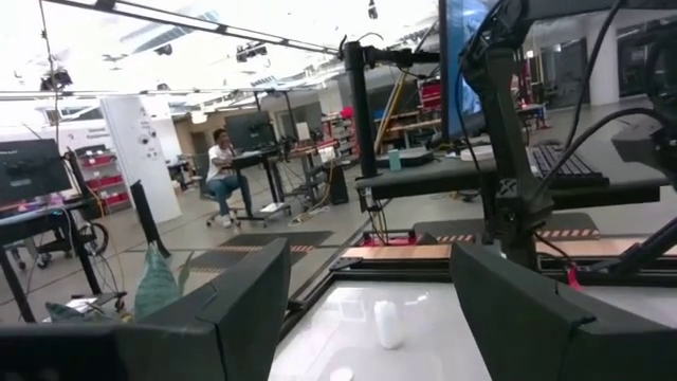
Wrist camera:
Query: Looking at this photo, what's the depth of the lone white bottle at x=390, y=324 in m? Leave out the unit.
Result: 0.49
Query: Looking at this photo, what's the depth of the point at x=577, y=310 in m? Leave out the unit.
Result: 0.06
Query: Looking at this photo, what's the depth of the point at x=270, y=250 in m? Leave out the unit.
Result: 0.10
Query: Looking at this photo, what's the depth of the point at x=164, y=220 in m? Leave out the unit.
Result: 4.71
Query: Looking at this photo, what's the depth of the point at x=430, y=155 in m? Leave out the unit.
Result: 1.09
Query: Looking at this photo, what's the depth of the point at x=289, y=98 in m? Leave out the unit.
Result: 5.06
